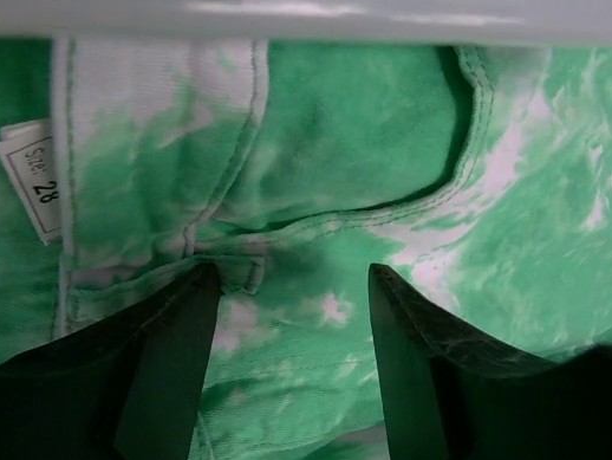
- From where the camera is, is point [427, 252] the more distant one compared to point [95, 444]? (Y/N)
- Y
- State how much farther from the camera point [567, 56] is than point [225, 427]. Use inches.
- 1.3 inches
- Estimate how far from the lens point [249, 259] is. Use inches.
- 5.8 inches
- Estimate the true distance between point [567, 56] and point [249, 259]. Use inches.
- 6.4 inches
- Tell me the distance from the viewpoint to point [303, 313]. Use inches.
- 6.4 inches
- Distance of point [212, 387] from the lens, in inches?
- 6.2 inches
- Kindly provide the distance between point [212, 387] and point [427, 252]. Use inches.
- 3.9 inches
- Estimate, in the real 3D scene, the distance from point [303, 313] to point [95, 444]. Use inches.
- 3.9 inches
